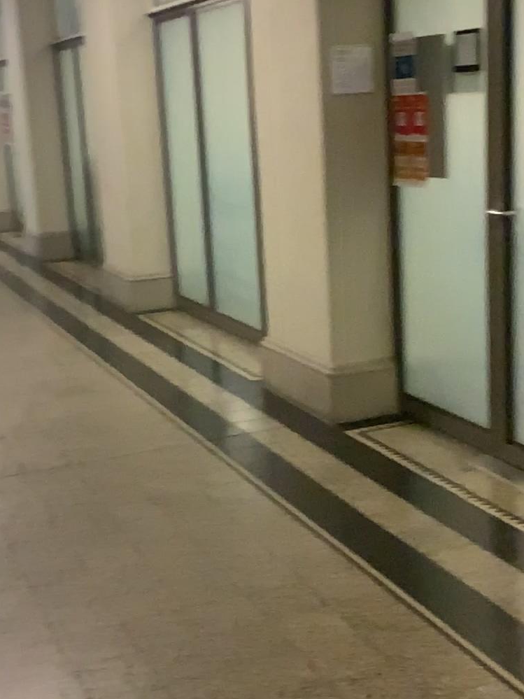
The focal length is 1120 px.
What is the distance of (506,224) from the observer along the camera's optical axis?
13.9 feet

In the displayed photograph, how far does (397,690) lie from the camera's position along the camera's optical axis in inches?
115

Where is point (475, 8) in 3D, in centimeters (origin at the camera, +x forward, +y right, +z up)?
(421, 80, 128)

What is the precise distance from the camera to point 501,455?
14.7 ft

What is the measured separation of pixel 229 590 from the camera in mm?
3546

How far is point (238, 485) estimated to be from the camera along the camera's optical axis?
448 cm

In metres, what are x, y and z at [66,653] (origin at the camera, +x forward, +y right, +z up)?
(3.18, -0.56, -0.86)

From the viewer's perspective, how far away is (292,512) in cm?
418

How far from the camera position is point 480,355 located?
14.8 ft

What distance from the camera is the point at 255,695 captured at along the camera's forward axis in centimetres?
292

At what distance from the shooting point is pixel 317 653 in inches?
123

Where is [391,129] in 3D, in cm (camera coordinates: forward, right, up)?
(489, 57, 96)
